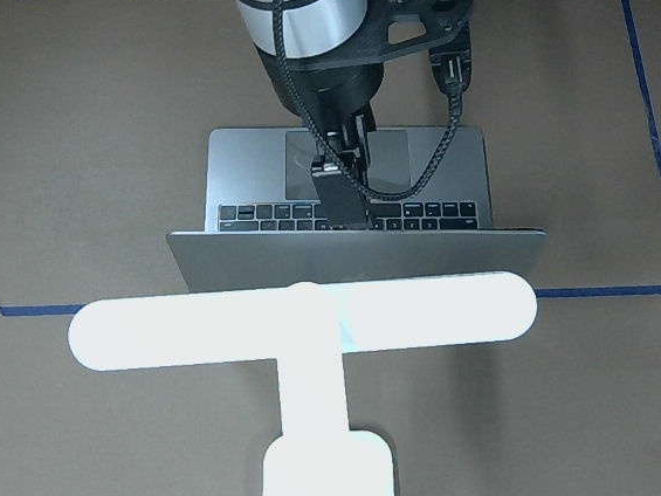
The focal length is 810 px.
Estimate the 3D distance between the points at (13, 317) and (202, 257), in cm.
28.1
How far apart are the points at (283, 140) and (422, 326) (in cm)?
46.1
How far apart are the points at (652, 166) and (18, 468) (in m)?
0.732
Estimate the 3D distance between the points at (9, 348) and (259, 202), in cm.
28.7
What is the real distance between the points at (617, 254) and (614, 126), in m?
0.158
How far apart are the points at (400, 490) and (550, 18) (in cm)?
58.7
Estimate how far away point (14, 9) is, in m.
0.968
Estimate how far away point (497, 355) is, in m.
0.820
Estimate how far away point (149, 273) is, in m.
0.842
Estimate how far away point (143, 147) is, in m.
0.899
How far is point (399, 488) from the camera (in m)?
0.760
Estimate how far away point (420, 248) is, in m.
0.656
